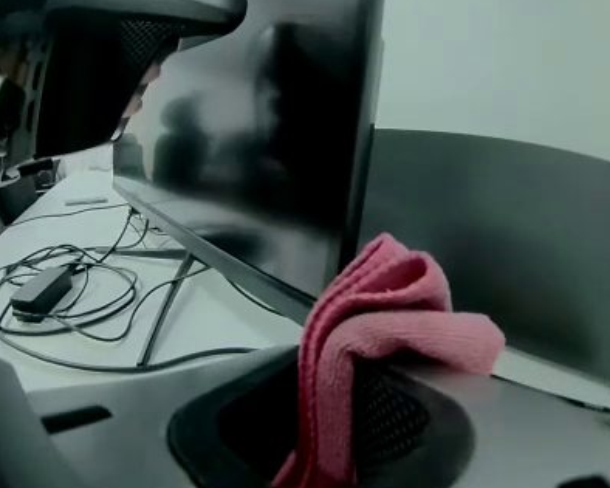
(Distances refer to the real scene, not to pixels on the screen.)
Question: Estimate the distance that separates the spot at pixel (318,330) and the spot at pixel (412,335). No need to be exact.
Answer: That's roughly 4 cm.

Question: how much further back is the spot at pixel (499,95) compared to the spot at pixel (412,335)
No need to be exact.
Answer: My estimate is 18 cm.

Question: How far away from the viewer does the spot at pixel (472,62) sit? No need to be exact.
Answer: Depth: 26 cm.

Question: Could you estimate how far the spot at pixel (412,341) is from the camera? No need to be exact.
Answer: Approximately 7 cm.

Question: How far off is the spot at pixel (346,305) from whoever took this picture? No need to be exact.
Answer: 9 cm, roughly.

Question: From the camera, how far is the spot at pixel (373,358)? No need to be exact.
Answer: The camera is 8 cm from the spot at pixel (373,358).

